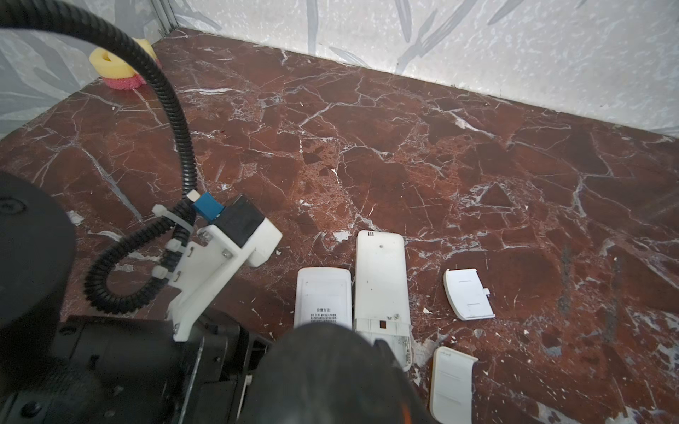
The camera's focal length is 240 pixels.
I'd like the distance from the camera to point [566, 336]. Roughly 23.8 centimetres.
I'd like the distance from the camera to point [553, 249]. Roughly 28.8 centimetres.
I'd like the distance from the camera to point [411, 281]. Roughly 26.5 centimetres.
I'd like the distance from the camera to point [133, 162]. Roughly 34.9 centimetres.
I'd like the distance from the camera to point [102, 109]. Roughly 41.1 centimetres.
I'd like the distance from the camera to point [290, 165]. Roughly 35.1 centimetres.
